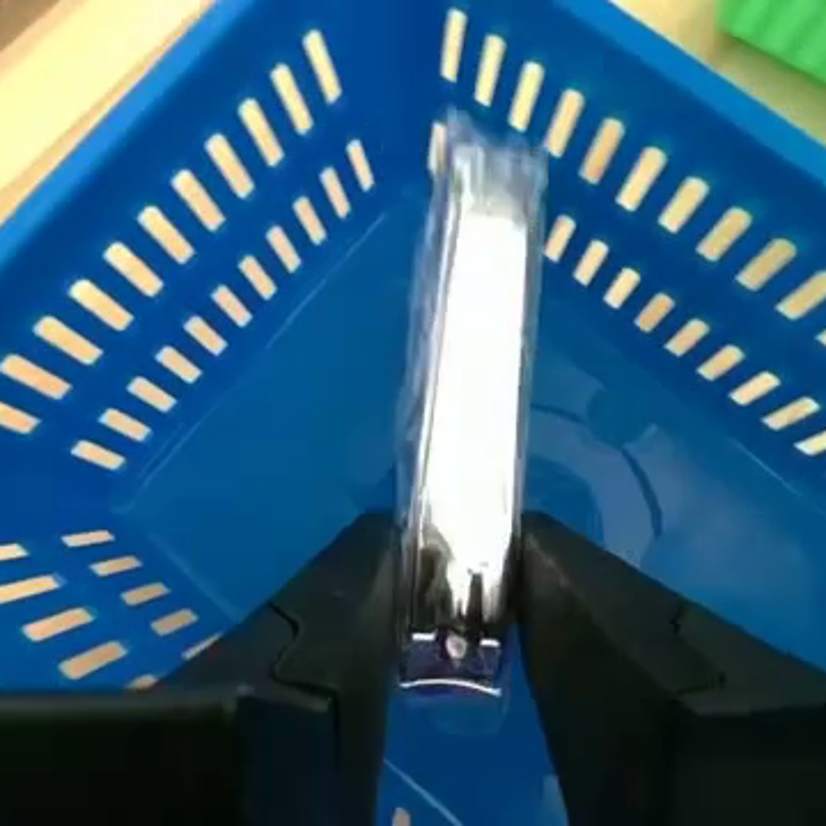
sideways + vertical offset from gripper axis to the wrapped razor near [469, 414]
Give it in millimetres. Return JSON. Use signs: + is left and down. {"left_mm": 0, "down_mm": -23}
